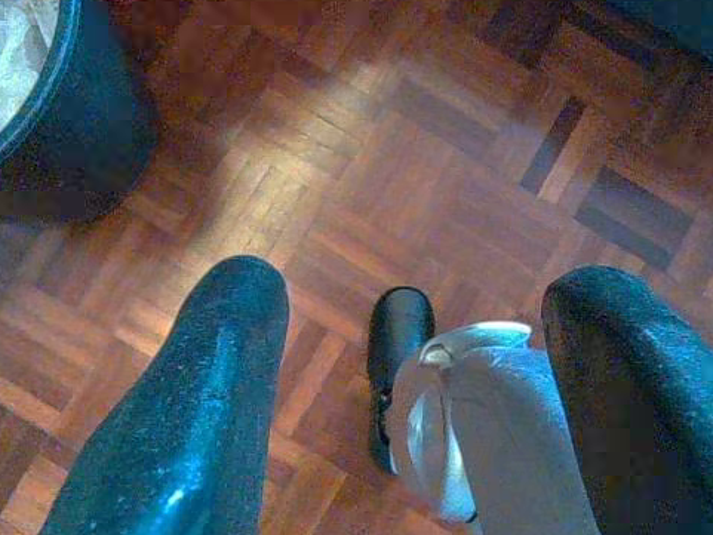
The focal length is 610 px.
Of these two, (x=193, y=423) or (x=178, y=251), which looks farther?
(x=178, y=251)

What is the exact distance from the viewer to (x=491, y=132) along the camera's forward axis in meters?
0.669

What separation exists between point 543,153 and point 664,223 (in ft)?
0.527

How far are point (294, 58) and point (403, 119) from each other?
141 mm

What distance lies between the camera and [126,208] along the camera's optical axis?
65.2 cm

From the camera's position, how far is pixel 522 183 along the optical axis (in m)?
0.666

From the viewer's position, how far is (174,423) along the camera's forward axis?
0.060 m

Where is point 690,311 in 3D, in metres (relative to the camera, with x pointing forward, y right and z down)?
(0.664, 0.376, 0.050)

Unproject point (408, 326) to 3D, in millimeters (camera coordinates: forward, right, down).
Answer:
(620, 52, 61)

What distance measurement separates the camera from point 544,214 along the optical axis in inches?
26.17

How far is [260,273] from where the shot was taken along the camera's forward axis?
9.5 cm

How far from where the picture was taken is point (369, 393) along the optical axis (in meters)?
0.653

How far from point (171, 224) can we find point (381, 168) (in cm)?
23.8

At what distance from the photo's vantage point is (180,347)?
70 millimetres

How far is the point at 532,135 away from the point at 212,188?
0.363m

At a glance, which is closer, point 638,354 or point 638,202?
point 638,354

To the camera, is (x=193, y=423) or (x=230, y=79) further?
(x=230, y=79)
